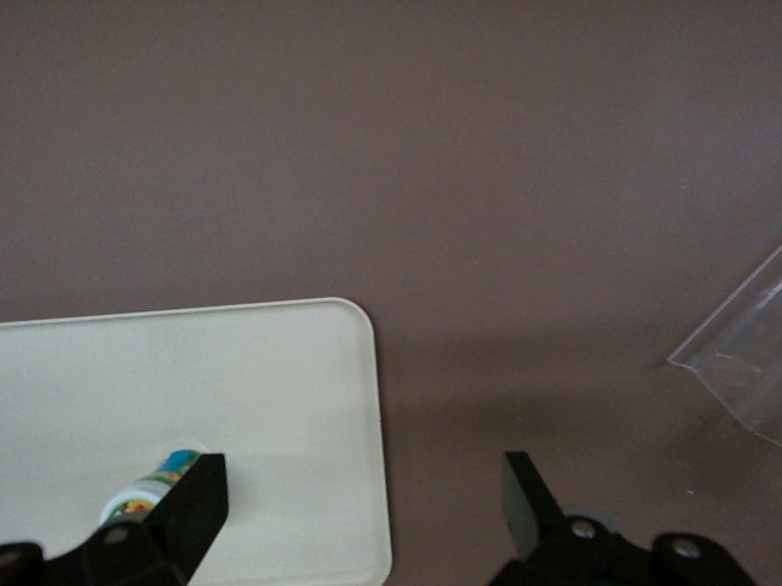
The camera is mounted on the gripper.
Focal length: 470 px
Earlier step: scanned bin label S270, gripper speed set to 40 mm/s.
what sideways move puts the gripper in line with the point located at 153,482? Roughly is fine. Answer: left by 0.17 m
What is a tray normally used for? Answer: holding or carrying things
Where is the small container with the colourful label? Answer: on the white tray
Homework: in the wrist camera image, how far above or below the gripper axis is the point located at 153,482? Roughly is fine. Answer: down by 0.11 m
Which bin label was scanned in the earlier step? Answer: S270
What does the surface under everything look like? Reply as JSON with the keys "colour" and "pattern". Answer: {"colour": "brown", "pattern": "plain"}
